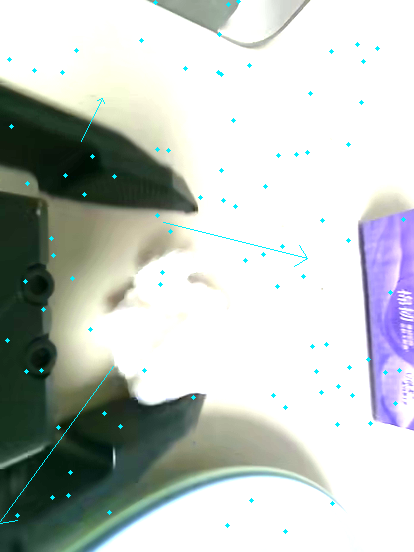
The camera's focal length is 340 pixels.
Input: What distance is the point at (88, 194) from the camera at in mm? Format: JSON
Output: {"answer_mm": 97}
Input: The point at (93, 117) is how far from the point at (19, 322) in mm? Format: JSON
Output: {"answer_mm": 82}
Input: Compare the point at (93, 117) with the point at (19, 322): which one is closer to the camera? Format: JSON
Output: {"answer": "point at (19, 322)"}
